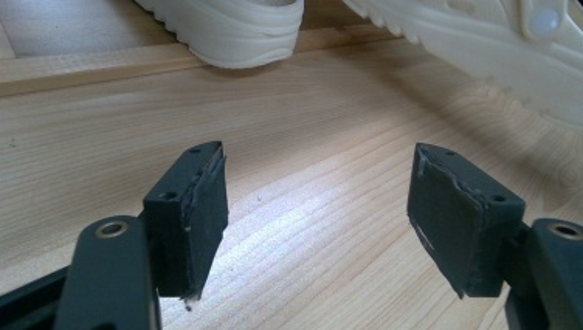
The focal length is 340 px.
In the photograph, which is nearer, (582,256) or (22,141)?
(582,256)

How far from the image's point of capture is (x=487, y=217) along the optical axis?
0.241ft

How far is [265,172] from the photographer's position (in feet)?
0.72

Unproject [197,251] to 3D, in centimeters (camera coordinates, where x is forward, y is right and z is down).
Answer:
(8.4, -2.3, 2.2)

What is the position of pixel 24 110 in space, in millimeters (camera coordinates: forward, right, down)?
(193, -152, -31)

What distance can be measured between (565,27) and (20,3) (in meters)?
0.38

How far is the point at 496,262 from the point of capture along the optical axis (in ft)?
0.25

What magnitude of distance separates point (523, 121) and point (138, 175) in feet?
1.35

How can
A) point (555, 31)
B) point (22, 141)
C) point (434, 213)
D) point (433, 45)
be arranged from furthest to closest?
point (433, 45), point (555, 31), point (22, 141), point (434, 213)

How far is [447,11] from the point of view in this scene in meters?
0.27

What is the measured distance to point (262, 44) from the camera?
240 mm

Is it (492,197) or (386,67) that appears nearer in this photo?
(492,197)

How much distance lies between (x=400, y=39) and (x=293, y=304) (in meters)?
0.37

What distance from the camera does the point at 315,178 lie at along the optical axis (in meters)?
0.23

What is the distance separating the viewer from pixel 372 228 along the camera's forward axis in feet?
0.71

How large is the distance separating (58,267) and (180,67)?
0.16m

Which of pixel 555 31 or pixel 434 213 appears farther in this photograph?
pixel 555 31

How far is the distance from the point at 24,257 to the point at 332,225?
0.15m

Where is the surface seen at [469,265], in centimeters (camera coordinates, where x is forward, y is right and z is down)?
(8.0, 4.3, 2.4)

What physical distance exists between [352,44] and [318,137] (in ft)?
0.54

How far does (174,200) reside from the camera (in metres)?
0.07

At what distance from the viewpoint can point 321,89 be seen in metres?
0.30

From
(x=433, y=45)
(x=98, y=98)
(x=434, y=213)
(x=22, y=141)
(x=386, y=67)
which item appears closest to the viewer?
(x=434, y=213)
